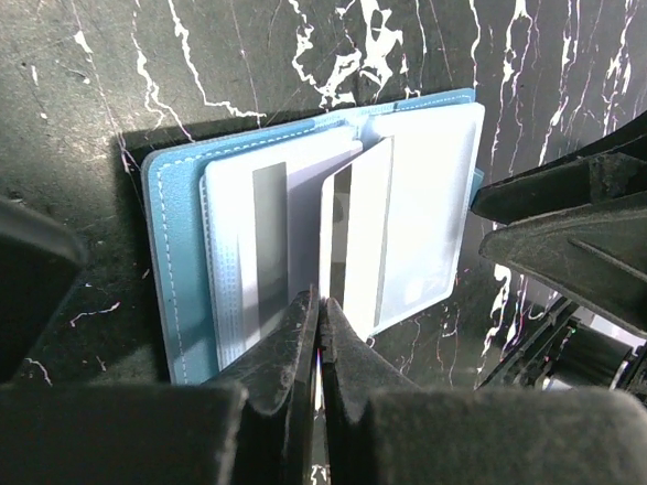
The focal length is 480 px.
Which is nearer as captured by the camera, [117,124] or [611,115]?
[117,124]

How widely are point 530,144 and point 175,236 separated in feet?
0.759

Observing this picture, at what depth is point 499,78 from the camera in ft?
0.759

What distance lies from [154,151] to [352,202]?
0.215 feet

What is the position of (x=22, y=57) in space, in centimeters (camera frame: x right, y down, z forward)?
(-6.2, -3.8, 9.8)

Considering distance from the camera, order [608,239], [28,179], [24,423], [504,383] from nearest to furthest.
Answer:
[24,423], [28,179], [608,239], [504,383]

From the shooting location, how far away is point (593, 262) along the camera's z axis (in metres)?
0.199

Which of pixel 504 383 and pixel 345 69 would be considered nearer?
pixel 345 69

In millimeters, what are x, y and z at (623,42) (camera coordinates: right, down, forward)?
(208, -139, 327)

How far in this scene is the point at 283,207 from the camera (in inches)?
5.83

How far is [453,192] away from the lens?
0.206 metres

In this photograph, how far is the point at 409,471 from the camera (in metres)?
0.030

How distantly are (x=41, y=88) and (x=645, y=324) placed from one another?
0.752 ft

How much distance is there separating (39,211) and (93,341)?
4.1 centimetres

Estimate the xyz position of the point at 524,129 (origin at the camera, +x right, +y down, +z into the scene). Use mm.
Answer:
(114, -64, 269)

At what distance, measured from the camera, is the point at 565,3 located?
25.2 cm

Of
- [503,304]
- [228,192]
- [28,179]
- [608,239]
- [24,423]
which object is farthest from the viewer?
[503,304]

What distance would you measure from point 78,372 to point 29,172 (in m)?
0.058

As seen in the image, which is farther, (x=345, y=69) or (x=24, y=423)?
(x=345, y=69)

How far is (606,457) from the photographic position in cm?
3.0

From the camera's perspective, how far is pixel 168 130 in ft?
0.411

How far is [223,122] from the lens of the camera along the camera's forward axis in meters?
0.136

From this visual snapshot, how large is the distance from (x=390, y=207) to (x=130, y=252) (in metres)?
0.095
